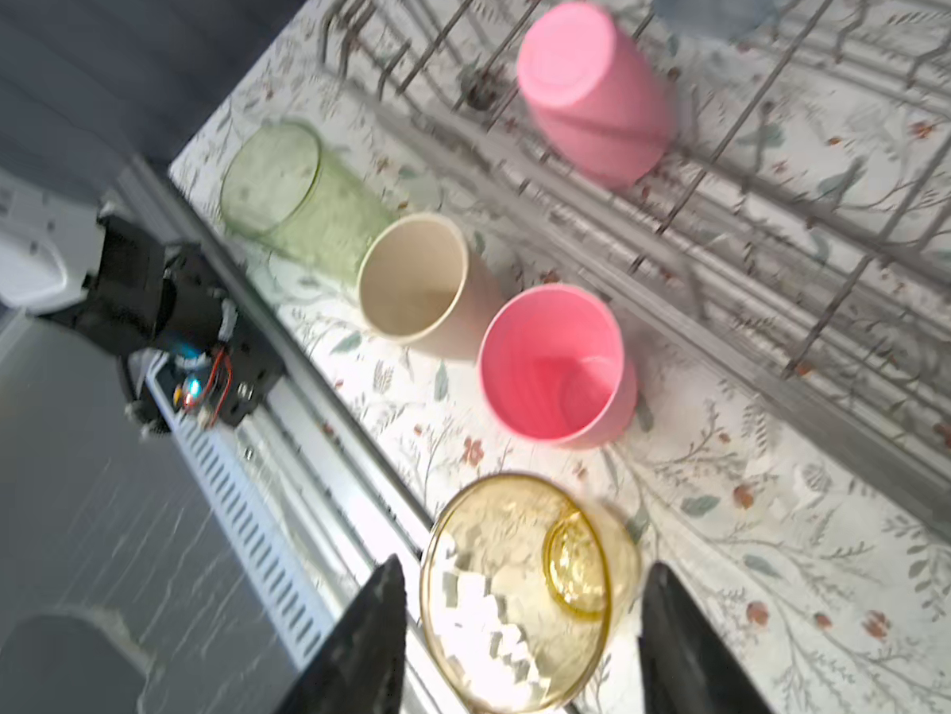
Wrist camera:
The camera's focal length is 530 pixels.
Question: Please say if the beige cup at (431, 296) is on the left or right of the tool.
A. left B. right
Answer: A

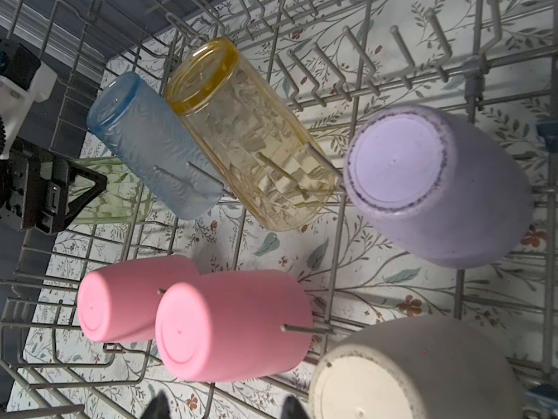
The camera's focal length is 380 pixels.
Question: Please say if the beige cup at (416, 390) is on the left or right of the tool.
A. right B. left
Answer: A

